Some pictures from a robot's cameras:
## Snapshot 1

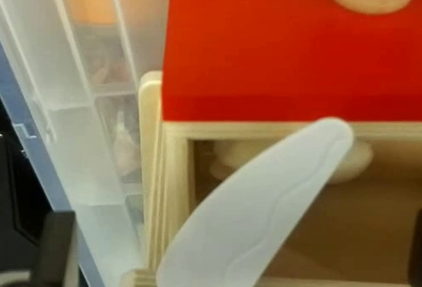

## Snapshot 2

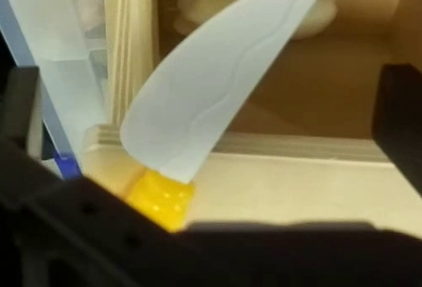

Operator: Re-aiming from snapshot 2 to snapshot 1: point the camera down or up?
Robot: up
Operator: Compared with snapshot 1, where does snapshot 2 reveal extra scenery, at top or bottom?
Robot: bottom
